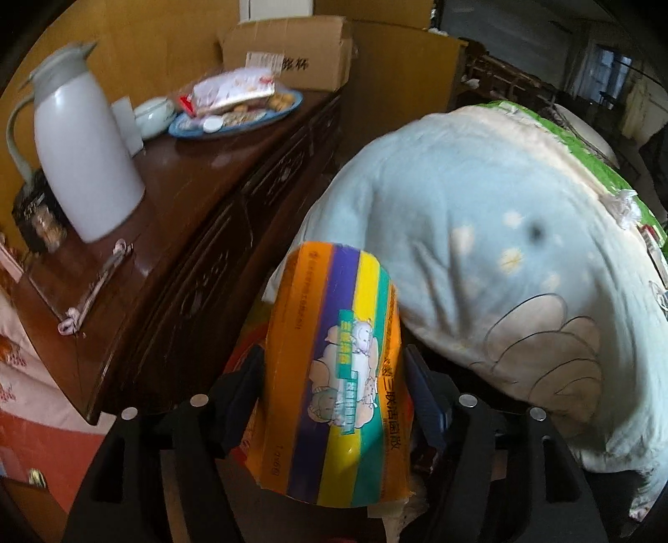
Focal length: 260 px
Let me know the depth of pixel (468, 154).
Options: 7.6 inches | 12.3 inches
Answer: 7.6 inches
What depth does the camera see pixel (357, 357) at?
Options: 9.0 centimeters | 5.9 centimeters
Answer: 9.0 centimeters
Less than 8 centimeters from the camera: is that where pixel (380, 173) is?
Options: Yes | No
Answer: No
